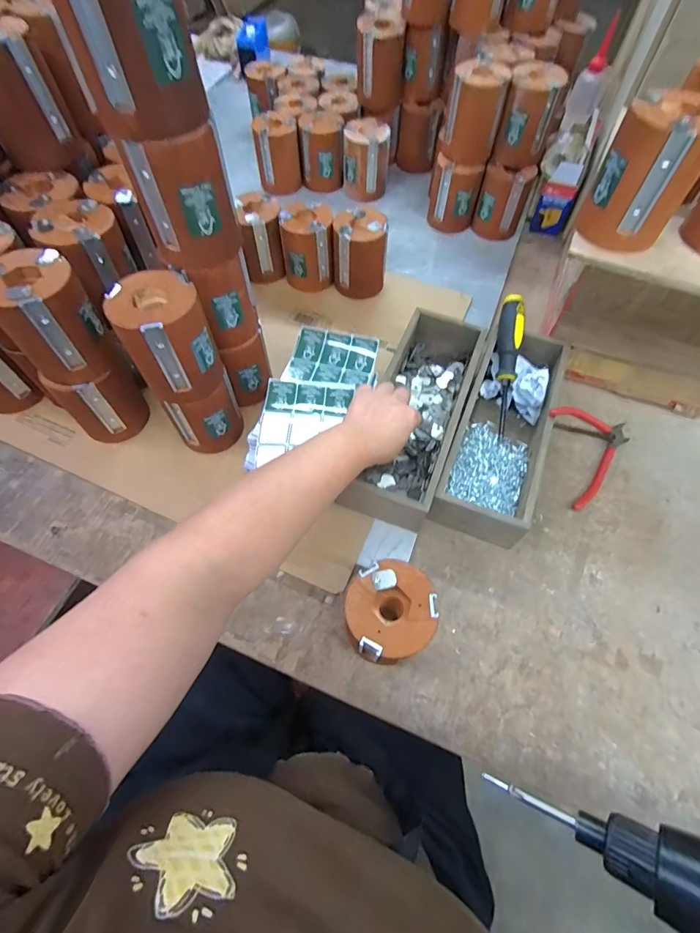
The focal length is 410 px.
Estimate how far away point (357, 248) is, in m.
0.595
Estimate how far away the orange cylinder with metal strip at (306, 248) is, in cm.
63.7
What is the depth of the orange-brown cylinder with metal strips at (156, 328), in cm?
40.4
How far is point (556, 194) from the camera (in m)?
0.697
